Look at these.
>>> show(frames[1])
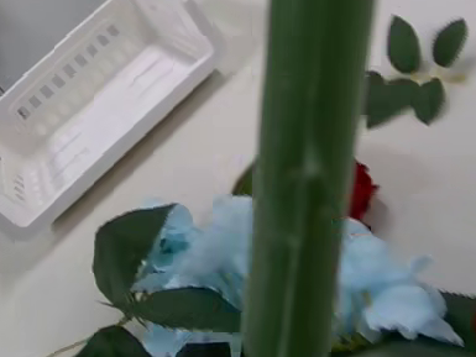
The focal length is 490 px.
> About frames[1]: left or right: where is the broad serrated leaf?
right
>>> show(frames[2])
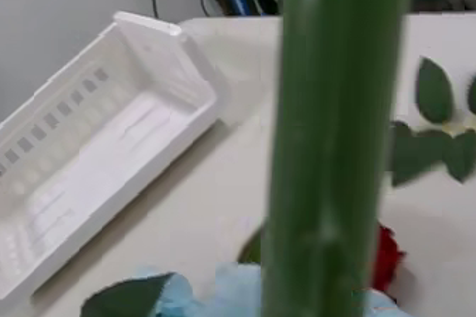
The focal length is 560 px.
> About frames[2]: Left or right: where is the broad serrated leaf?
right
